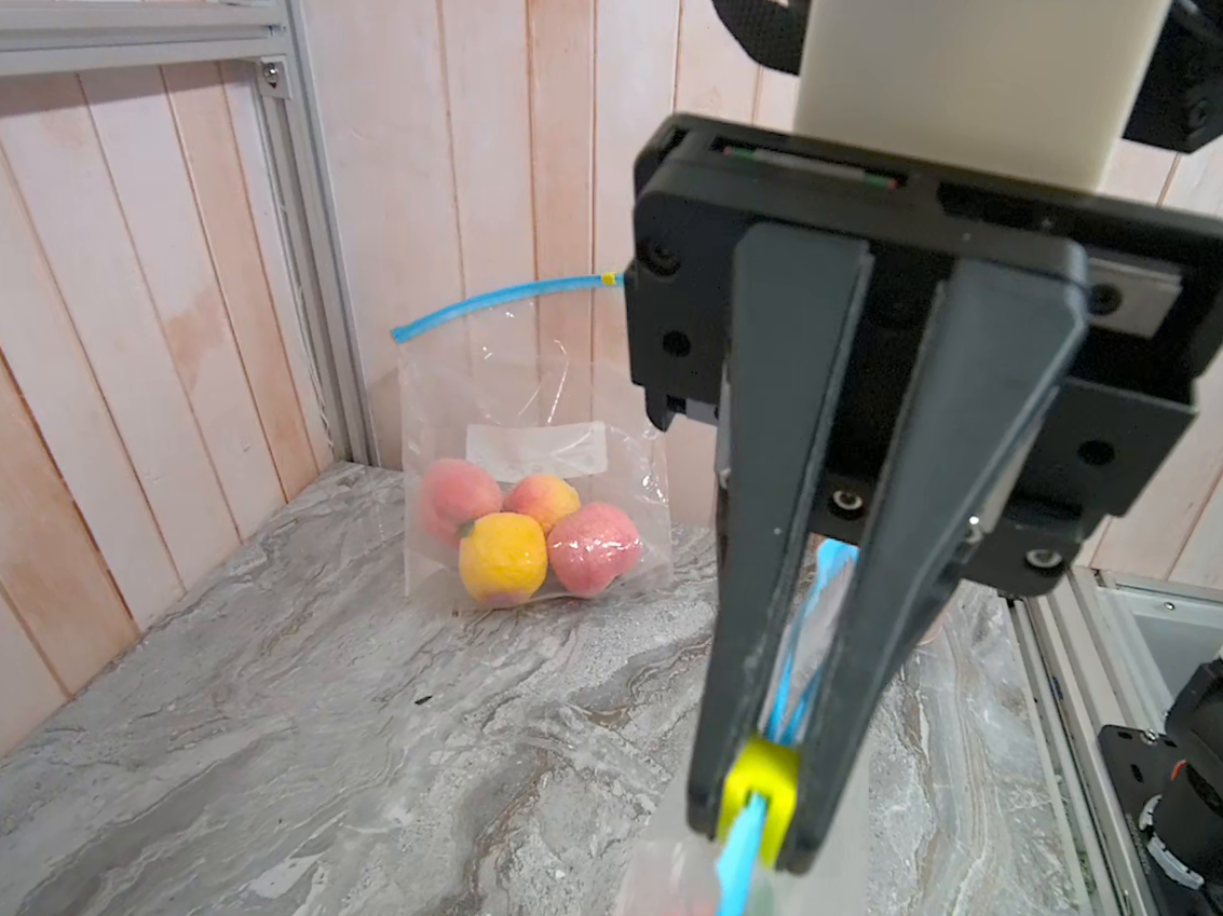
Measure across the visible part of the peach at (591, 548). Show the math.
True size ~ 7.3 cm
Opposite edges: (557, 575), (629, 519)
Size in pixels = sqrt((629 - 557)**2 + (575 - 519)**2) = 91 px
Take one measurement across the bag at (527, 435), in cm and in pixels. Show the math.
True size ~ 28.0 cm
Opposite edges: (514, 288), (543, 597)
Size in pixels = sqrt((543 - 514)**2 + (597 - 288)**2) = 310 px
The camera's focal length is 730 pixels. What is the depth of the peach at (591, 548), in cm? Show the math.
Depth = focal length * true size / size in pixels = 730 * 7.3 / 91 = 58.6 cm
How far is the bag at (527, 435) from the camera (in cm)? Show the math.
Depth = focal length * true size / size in pixels = 730 * 28.0 / 310 = 65.9 cm
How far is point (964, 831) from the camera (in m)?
0.488
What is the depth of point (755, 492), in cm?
10.0
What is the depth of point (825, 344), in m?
0.101
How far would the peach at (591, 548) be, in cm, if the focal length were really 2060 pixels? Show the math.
Depth = focal length * true size / size in pixels = 2060 * 7.3 / 91 = 165.3 cm
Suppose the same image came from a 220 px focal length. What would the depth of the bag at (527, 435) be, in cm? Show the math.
Depth = focal length * true size / size in pixels = 220 * 28.0 / 310 = 19.9 cm
